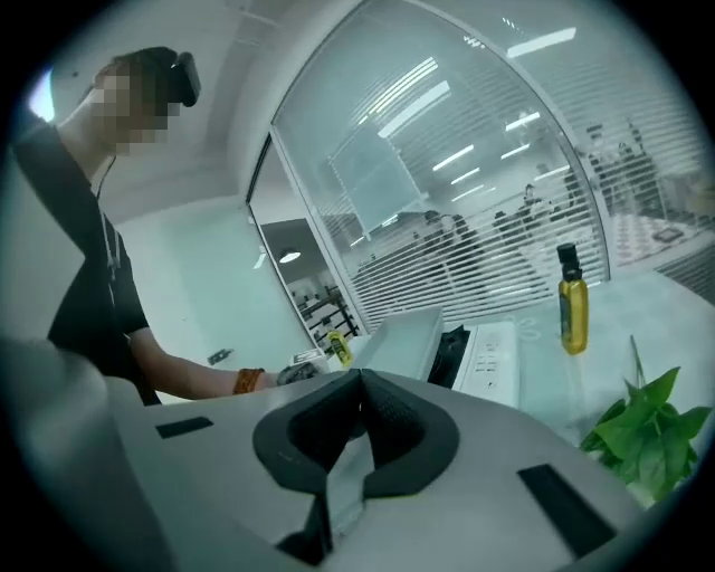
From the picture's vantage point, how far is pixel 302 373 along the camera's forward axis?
0.236 meters

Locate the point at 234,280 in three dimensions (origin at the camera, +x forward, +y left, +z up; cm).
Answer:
(134.2, 114.1, 4.2)

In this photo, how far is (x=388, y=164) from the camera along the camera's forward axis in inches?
22.22

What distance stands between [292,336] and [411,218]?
4.945 feet

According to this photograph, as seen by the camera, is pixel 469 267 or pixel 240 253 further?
pixel 240 253

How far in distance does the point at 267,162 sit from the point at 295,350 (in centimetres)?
174.3

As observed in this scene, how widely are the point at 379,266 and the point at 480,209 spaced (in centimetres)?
46.9

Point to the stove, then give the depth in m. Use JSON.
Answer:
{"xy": [491, 359], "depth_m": 0.217}

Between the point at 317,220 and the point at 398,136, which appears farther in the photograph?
the point at 317,220

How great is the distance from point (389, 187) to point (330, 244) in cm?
44.7

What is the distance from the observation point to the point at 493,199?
399mm

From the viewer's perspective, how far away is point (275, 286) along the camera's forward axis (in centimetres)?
158.2

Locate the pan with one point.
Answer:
[404,335]

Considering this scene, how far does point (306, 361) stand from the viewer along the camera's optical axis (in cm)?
25.6

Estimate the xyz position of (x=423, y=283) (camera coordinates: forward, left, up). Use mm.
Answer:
(657, -263, 10)

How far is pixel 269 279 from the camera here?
1.561m

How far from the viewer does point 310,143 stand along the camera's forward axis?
73.4 cm

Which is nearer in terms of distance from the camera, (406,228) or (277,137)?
(406,228)

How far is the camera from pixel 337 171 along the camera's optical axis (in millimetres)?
709
